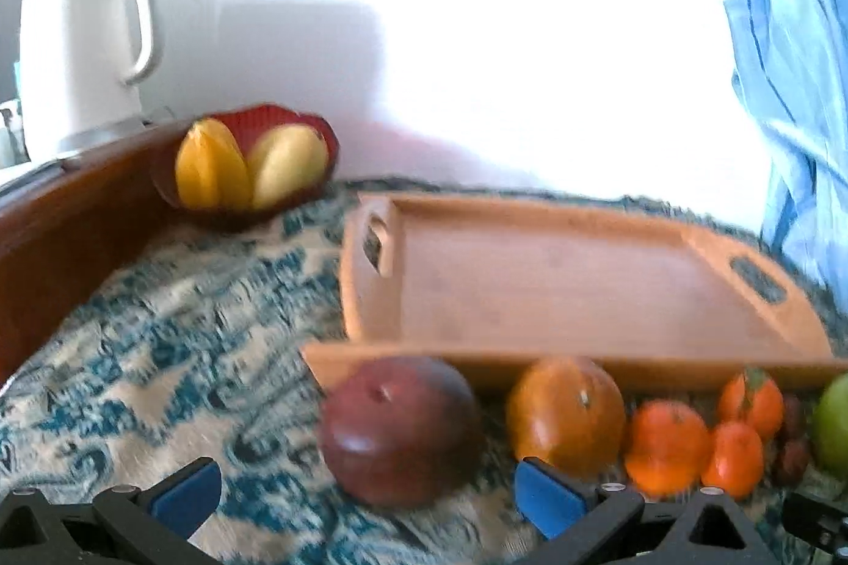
Counting pixel columns from the left edge, does the empty wooden tray at pixel x=569, y=283 come before the middle column?
=> no
If the arm swaps the places of the white kettle and the dark red apple, which way does the dark red apple travel in the image, left or right?
=> left
With pixel x increasing to the right, is the white kettle's x-coordinate minus the image centre's x positive or negative?
=> negative
If both were the same real size, which would look smaller in the photo: the white kettle or the dark red apple?
=> the white kettle
If every pixel's y were replaced by height minus y, which side would the red bowl at pixel x=251, y=167 land on, right or left?
=> left
Would the NumPy slice img[:, :img.shape[1] // 2] include the part of the empty wooden tray at pixel x=569, y=283?
=> no
